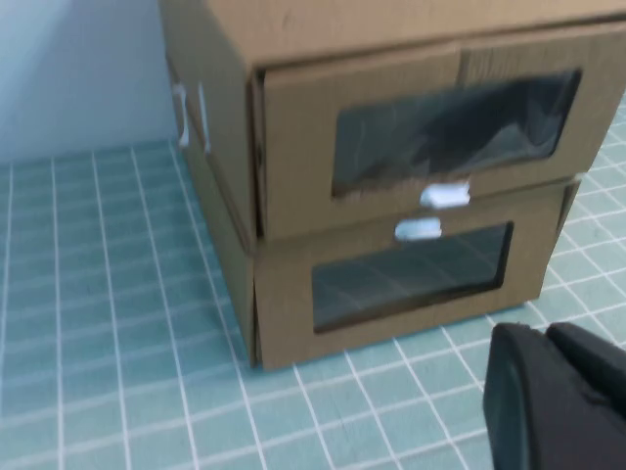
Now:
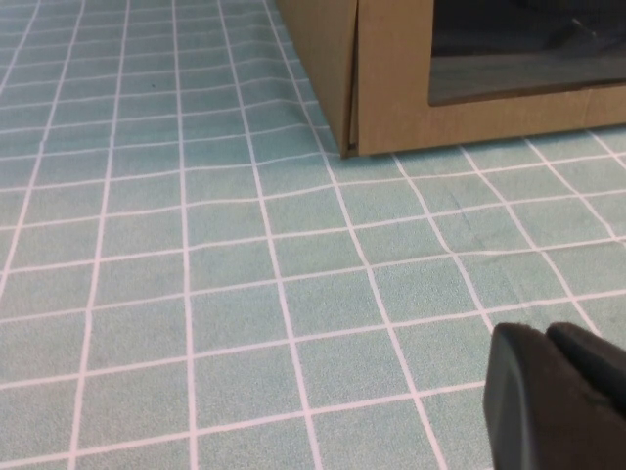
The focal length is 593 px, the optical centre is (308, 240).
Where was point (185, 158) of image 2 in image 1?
[122, 376]
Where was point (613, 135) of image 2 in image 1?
[456, 327]
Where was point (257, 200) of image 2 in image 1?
[185, 421]
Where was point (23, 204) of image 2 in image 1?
out of view
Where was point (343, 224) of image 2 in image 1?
[253, 442]
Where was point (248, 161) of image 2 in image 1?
[176, 377]
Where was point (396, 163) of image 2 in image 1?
[294, 369]
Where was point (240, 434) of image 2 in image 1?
out of view
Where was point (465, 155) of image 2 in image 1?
[346, 357]
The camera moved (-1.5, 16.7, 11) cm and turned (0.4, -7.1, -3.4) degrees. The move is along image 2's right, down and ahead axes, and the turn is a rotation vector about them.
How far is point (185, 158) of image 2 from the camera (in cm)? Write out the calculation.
In image 1: (122, 376)
Lens distortion: small
Corrected for the turn = (122, 376) rotated by (-0.4, 7.1, 3.4) degrees = (192, 367)
Shift in y = 367 − 158 = 209 px
Pixels from centre = 367 − 240 = 127 px
Depth = (focal length × move down − pixels from centre × move ahead) ÷ shift = (593 × 16.7 − 127 × 11) ÷ 209 = (9903.1 − 1397) ÷ 209 = 8506.1 ÷ 209 = 40.7 cm
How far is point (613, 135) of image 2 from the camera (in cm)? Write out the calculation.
In image 1: (456, 327)
Lens distortion: small
Corrected for the turn = (456, 327) rotated by (-0.4, 7.1, 3.4) degrees = (531, 346)
Shift in y = 346 − 135 = 211 px
Pixels from centre = 346 − 240 = 106 px
Depth = (focal length × move down − pixels from centre × move ahead) ÷ shift = (593 × 16.7 − 106 × 11) ÷ 211 = (9903.1 − 1166) ÷ 211 = 8737.1 ÷ 211 = 41.4 cm
